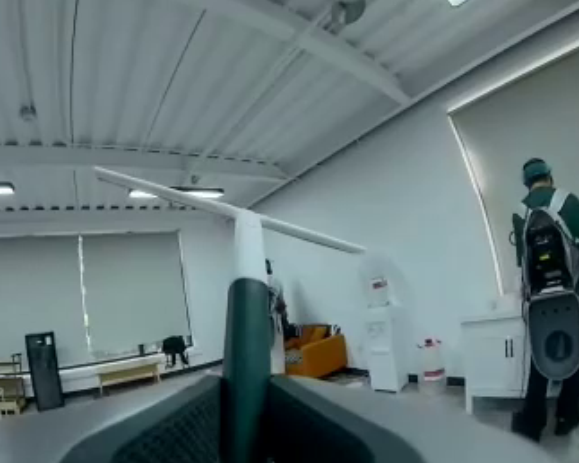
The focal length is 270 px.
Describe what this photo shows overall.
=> This is a wide, tilted view of an indoor room with a ribbed ceiling, pale walls and large windows covered by blinds. Parts of a device, including a dark green post with a white top, fill the lower middle of the view. Furniture stands along the walls, and a person wearing a backpack-like device is at the right.
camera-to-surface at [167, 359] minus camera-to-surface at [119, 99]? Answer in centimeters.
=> 228
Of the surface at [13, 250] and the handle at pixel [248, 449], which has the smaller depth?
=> handle at pixel [248, 449]
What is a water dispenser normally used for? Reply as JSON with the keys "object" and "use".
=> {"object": "water dispenser", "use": "providing drinking water"}
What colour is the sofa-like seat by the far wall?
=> The seat is orange.
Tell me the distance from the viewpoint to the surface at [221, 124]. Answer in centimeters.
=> 263
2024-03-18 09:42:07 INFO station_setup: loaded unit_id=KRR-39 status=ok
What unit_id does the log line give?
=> The unit_id in the log line is KRR-39.
